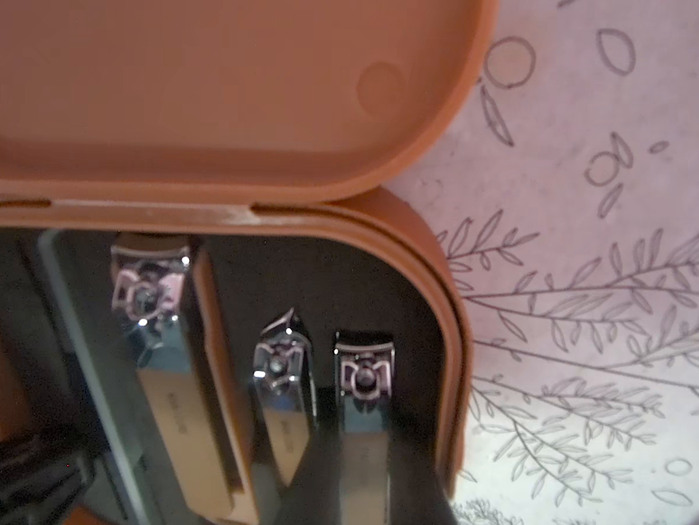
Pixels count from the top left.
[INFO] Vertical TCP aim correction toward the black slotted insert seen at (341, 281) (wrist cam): Up.
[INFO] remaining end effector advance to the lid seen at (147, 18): 1.0 centimeters.
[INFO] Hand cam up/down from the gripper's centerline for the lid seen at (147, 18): Up.
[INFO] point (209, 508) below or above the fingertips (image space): Below.
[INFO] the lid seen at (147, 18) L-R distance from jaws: Left: 3.6 centimeters.
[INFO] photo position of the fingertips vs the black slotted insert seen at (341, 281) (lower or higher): Lower.
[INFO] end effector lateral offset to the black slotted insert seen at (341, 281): Left: 0.5 centimeters.
